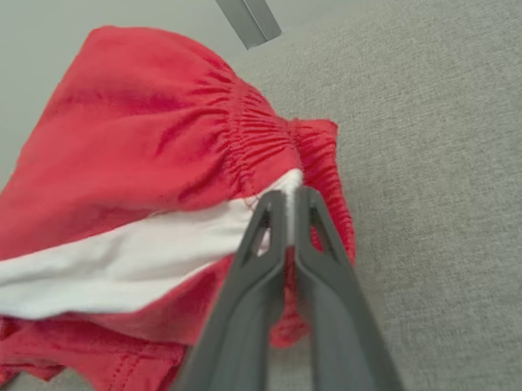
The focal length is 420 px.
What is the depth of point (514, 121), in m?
0.178
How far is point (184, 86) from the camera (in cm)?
13.7
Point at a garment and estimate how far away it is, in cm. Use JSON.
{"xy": [161, 145], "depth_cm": 13.0}
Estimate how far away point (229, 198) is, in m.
0.124
